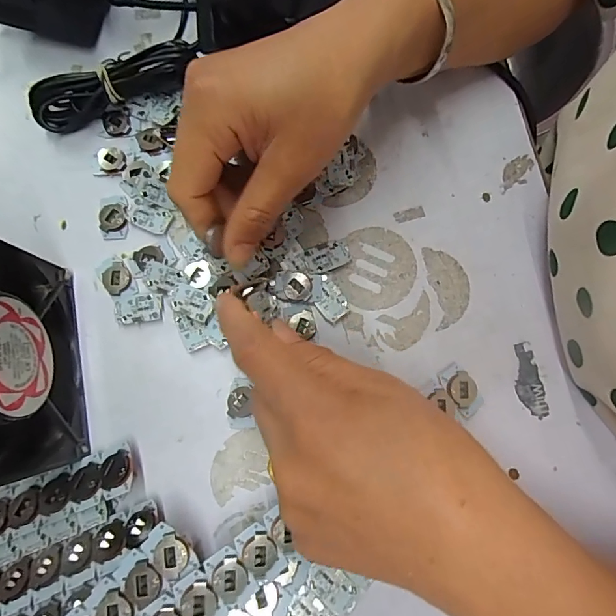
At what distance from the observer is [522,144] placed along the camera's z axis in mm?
287

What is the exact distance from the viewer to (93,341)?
0.886 ft

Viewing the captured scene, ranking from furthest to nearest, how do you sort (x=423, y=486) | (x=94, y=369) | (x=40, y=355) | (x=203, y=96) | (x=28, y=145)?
(x=28, y=145) → (x=94, y=369) → (x=40, y=355) → (x=203, y=96) → (x=423, y=486)

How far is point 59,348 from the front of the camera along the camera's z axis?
0.865 feet

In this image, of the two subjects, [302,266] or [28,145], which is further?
[28,145]

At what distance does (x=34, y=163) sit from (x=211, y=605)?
30.1 centimetres

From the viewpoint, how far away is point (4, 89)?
30.8cm

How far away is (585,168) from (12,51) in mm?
390

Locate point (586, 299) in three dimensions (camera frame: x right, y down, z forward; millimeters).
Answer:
(141, -4, 216)

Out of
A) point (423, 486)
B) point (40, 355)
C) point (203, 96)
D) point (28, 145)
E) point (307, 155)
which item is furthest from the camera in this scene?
point (28, 145)

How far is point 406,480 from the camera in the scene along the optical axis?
0.481ft

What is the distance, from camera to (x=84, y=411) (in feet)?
0.867

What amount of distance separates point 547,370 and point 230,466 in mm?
202

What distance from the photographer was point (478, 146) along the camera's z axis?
291mm

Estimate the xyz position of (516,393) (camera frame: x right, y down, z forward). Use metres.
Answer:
(0.128, 0.052, 0.260)

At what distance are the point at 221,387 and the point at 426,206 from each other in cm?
17.8

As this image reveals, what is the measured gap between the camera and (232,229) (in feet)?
0.699

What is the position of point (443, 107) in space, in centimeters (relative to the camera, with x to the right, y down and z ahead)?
(9.3, -13.8, 29.3)

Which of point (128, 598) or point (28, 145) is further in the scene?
point (28, 145)

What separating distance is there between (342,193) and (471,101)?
0.366 ft

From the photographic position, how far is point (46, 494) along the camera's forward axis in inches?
9.44

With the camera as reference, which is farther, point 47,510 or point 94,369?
point 94,369

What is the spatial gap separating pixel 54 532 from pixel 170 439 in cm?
7.9
